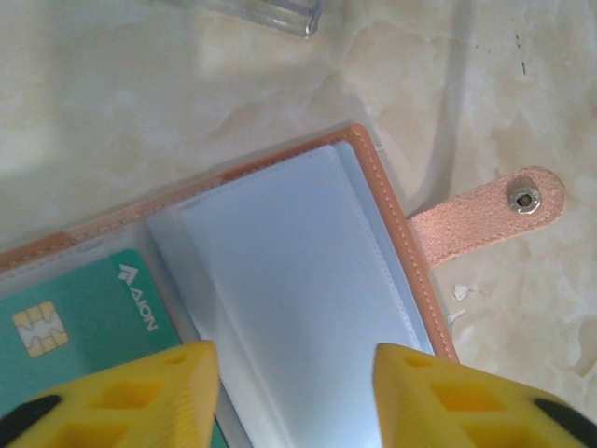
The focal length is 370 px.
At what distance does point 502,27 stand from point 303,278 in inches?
6.49

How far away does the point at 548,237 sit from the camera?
0.179 meters

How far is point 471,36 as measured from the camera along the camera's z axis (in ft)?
0.554

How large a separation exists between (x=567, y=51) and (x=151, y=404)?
25.7cm

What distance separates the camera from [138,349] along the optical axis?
9.3cm

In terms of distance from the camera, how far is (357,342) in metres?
0.121

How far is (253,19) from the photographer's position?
4.84 inches

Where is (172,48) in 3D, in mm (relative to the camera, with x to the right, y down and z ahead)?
(-37, -55, 111)

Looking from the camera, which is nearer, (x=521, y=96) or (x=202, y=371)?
(x=202, y=371)

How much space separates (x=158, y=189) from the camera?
10.6 cm

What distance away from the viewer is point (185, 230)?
0.102 m

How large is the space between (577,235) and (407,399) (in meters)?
0.176

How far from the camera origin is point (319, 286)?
0.117 meters

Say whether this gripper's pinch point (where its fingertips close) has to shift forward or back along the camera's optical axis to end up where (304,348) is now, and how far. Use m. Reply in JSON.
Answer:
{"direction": "forward", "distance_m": 0.019}

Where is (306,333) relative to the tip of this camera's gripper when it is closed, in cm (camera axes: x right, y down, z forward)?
(0.4, -0.1, 1.9)

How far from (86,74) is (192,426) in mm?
95

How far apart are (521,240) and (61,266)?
0.602 ft

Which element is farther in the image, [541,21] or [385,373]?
[541,21]

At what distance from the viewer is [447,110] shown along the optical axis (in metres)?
0.158

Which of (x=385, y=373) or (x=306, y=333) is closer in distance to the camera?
(x=385, y=373)

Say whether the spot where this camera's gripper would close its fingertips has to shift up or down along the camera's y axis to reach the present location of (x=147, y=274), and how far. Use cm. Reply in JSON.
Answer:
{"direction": "up", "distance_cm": 2.2}

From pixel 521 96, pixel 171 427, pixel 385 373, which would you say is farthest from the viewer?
pixel 521 96

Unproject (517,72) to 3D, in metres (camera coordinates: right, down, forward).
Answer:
(0.112, -0.077, 0.181)

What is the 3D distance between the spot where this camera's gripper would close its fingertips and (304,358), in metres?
0.020

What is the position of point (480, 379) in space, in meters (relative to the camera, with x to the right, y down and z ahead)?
(0.037, 0.030, 0.071)

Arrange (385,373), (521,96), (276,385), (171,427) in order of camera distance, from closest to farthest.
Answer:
(171,427) → (385,373) → (276,385) → (521,96)

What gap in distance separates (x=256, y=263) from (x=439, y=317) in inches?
3.14
